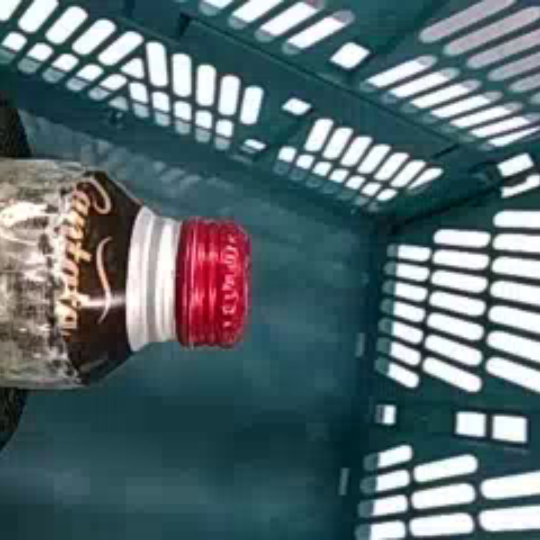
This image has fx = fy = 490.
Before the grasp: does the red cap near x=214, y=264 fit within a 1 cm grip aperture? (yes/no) no
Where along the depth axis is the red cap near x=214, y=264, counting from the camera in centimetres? 14.8
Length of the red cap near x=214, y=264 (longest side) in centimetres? 3.9
